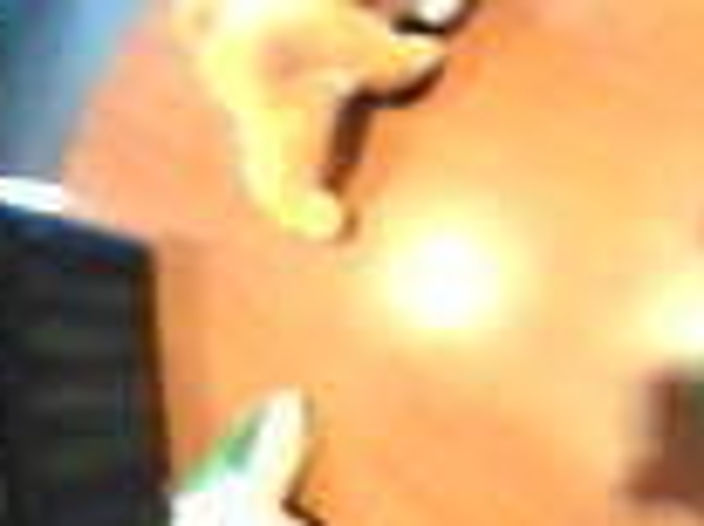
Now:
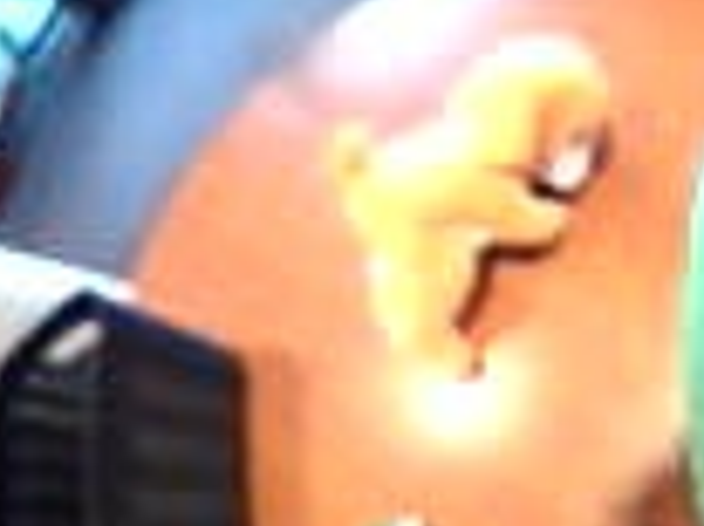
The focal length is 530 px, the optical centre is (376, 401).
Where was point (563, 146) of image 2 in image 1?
out of view
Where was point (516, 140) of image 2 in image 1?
out of view
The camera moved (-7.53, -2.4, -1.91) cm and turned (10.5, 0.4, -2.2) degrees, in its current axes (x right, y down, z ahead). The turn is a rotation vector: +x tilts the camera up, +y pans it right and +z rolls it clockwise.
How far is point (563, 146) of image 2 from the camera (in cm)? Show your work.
In image 1: out of view, so can't triangulate
Depth ≈ 27.4 cm
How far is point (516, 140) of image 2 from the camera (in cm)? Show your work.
In image 1: out of view, so can't triangulate
Depth ≈ 24.5 cm
